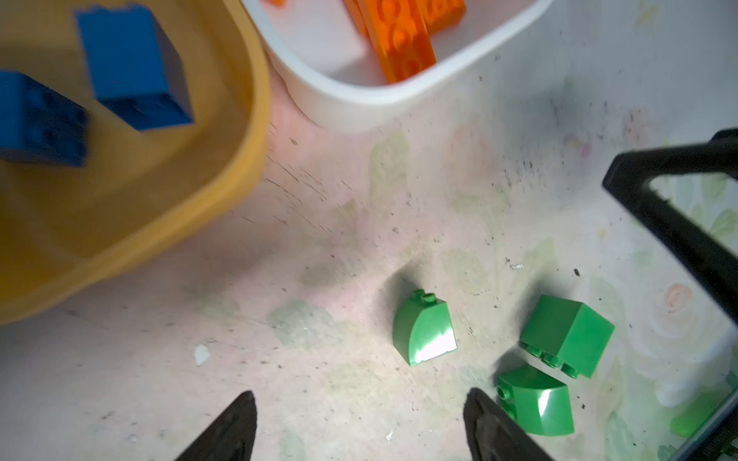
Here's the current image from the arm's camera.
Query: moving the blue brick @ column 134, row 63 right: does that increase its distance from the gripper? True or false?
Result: False.
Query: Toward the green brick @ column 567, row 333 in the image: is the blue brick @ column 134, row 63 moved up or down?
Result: down
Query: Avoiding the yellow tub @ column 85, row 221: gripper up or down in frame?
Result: down
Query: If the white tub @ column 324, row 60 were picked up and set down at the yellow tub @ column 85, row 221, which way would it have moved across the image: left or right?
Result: left
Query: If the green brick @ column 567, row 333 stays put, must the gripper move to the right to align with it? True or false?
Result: True.
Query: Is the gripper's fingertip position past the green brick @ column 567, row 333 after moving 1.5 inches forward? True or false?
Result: False.
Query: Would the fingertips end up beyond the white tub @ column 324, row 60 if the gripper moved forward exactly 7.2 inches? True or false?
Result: True.
